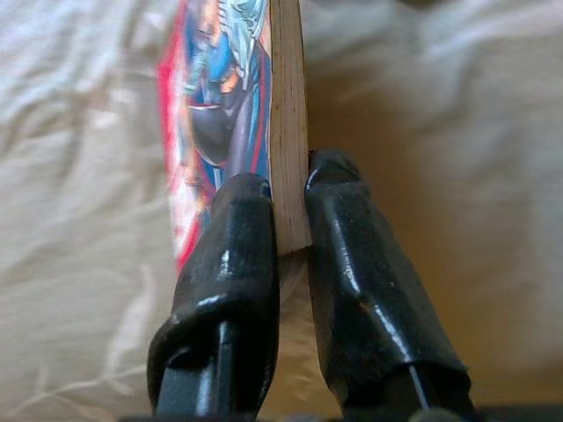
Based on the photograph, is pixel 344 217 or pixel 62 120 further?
pixel 62 120

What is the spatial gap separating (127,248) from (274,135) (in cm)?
17.2

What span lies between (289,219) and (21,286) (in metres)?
0.266

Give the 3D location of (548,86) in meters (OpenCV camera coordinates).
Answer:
(0.109, -0.048, 0.140)

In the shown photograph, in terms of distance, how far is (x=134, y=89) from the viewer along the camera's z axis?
10.20 inches

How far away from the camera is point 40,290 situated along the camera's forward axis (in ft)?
0.805

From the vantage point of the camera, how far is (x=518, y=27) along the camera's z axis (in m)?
0.151

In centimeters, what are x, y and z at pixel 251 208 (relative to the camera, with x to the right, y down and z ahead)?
(-0.5, 0.0, 6.9)

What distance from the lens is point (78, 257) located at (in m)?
0.238

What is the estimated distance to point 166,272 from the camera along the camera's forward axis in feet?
0.664

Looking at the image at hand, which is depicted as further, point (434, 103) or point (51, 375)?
point (51, 375)

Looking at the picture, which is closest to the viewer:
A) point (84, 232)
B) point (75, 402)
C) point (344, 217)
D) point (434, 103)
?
point (344, 217)

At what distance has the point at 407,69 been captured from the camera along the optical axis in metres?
0.170

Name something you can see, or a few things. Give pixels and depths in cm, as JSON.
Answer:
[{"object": "book", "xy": [286, 132], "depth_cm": 8.4}]

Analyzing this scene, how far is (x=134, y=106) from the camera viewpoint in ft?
0.834

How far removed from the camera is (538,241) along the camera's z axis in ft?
0.429

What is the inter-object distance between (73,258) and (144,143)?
0.302 feet

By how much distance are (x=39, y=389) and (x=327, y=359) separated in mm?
239
